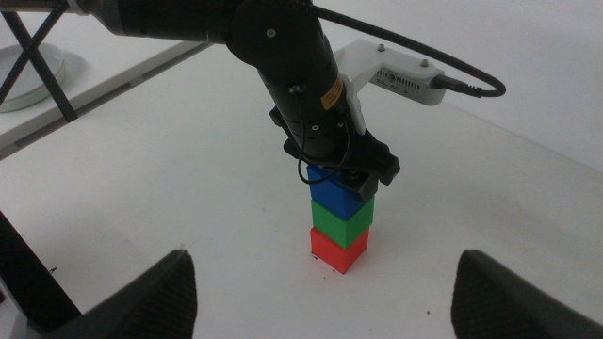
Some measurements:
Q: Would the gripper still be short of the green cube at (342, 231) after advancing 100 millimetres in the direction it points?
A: yep
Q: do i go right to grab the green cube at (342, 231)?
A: yep
